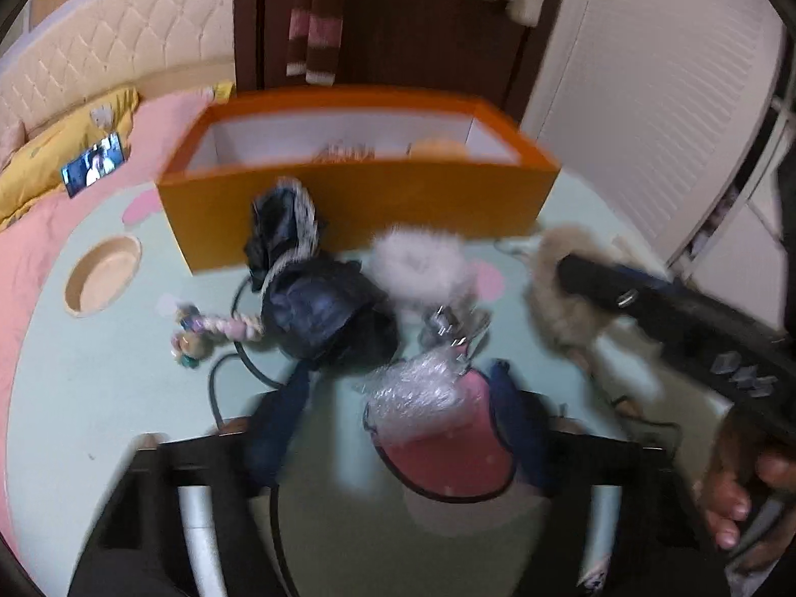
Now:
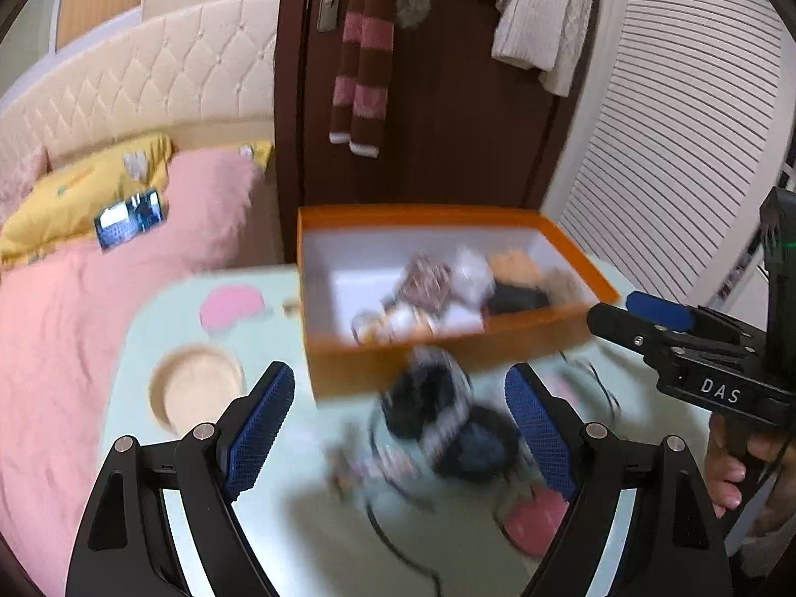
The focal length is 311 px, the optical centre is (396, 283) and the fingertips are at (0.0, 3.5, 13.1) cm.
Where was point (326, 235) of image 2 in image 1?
[235, 123]
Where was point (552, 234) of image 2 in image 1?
[488, 119]
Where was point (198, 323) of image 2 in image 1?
[120, 223]
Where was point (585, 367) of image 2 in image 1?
[521, 256]
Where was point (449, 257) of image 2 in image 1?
[367, 142]
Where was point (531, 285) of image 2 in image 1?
[452, 158]
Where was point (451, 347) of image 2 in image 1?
[304, 183]
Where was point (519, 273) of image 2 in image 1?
[441, 152]
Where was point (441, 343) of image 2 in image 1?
[294, 171]
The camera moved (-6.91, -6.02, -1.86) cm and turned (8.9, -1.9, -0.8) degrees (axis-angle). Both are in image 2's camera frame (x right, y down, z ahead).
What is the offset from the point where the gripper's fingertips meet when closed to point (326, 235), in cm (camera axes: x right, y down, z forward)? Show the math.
Match in image 1: (235, 123)
Lens distortion: too large to triangulate
Depth ≈ 24.2 cm
Right of the camera ≈ -5.6 cm
Down from the camera ≈ -3.8 cm
Offset = (right, down, depth) - fingertips = (-5.6, -3.8, 24.2) - (0.0, 3.5, 13.1) = (-5.6, -7.3, 11.1) cm
If I closed now, would that point be between the fingertips? no
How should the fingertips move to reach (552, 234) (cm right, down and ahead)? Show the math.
Match in image 1: (488, 119)
Lens distortion: too large to triangulate
Depth ≈ 28.4 cm
Right of the camera ≈ 15.8 cm
Down from the camera ≈ -4.9 cm
Offset = (right, down, depth) - fingertips = (15.8, -4.9, 28.4) - (0.0, 3.5, 13.1) = (15.8, -8.4, 15.3) cm
If I closed now, would that point be between the fingertips? no
